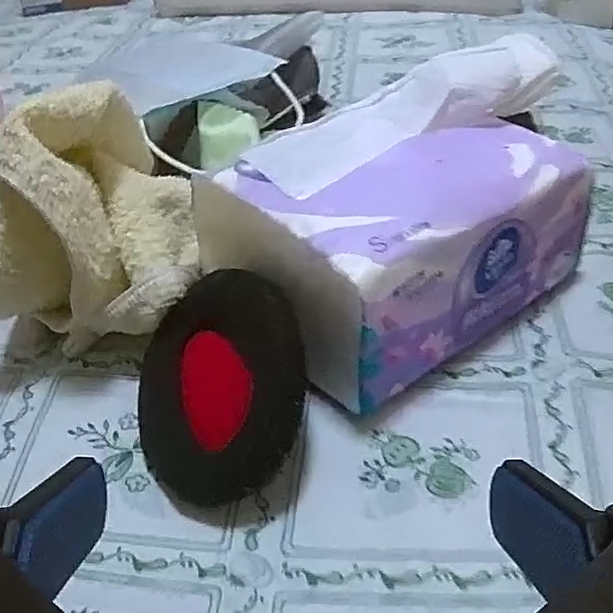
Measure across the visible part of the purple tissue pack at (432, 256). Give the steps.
Real span ≈ 10.7 cm
Endpoints: (350, 104), (478, 342)
Span in pixels = √((478 − 350)² + (342 − 104)²) = 270 px
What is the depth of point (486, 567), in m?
0.203
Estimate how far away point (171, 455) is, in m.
0.235
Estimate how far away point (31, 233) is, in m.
0.248
